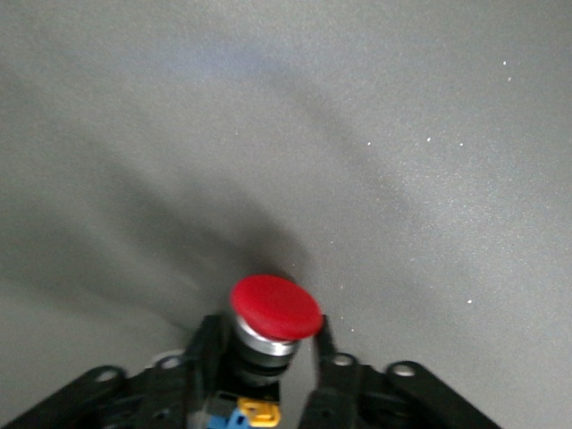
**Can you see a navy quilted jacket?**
no

**Give the depth of the point at [169, 332] relative to the camera. Answer in cm. Leave out the unit.**
16.8

**Between the point at [537, 406] and the red-capped button at [275, 307], which is nearer the lens? Don't guess: give NOT_FOUND if it isn't shown.**
red-capped button at [275, 307]

